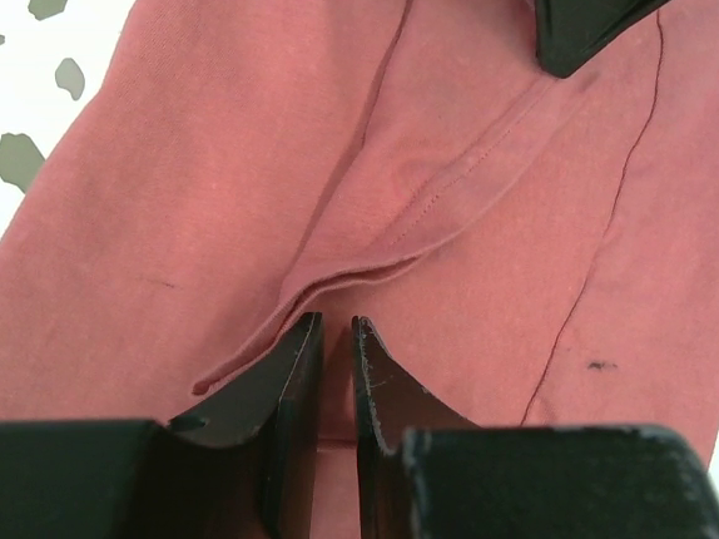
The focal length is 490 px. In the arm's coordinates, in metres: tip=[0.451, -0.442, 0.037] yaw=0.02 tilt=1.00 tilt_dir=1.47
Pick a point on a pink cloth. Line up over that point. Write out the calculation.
Pink cloth: at (326, 125)
Going straight down, the gripper lands at: (332, 323)
Gap right in the picture ≈ -0.003 m
Gap up in the picture ≈ 0.067 m
Picture right, in the arm's axes = (cos(yaw), sin(yaw)) = (cos(0.02), sin(0.02)) = (1.000, 0.020)
Picture up, in the arm's axes = (-sin(yaw), cos(yaw)) = (-0.020, 1.000)
Move = gap right × picture right + gap up × picture up = -0.003 × (1.000, 0.020) + 0.067 × (-0.020, 1.000) = (-0.004, 0.067) m
Goal = tip + move = (0.451, -0.442) + (-0.004, 0.067) = (0.447, -0.375) m
Length of the move = √((-0.004)² + 0.067²) = 0.067 m
Lined up before moving (within 0.02 m)? 0.067 ≥ 0.02, so no
